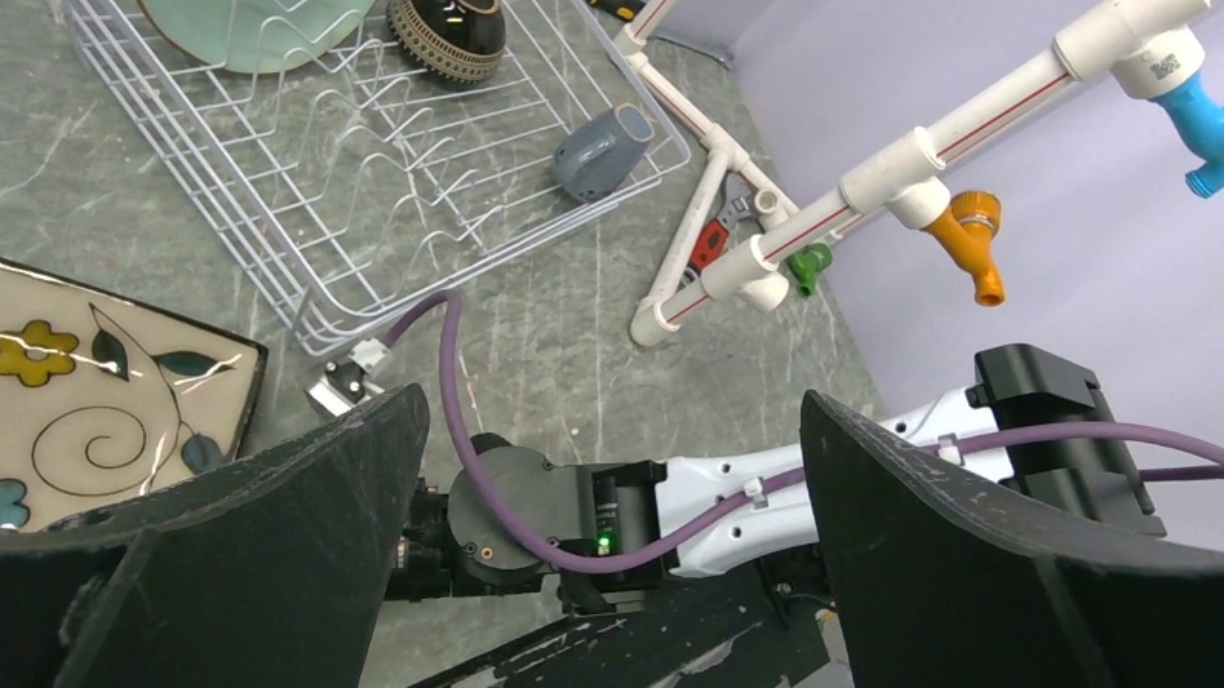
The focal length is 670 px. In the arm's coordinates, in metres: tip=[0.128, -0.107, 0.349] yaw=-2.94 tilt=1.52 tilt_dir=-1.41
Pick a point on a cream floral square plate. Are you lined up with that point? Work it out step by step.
Cream floral square plate: at (97, 397)
Going straight down, the gripper lands at: (255, 626)
Offset right in the image ≈ -0.114 m
Offset up in the image ≈ 0.093 m
Image right, in the arm's axes = (cos(yaw), sin(yaw)) = (cos(-2.94), sin(-2.94)) = (-0.980, -0.200)
Image up, in the arm's axes = (-sin(yaw), cos(yaw)) = (0.200, -0.980)
Move = offset right · image right + offset up · image up = -0.114 · (-0.980, -0.200) + 0.093 · (0.200, -0.980) = (0.130, -0.068) m
Target = tip + move = (0.128, -0.107) + (0.130, -0.068) = (0.258, -0.175) m
Length of the move = √(0.130² + (-0.068)²) = 0.147 m
Lined up (within 0.02 m)? 0.147 ≥ 0.02, so no
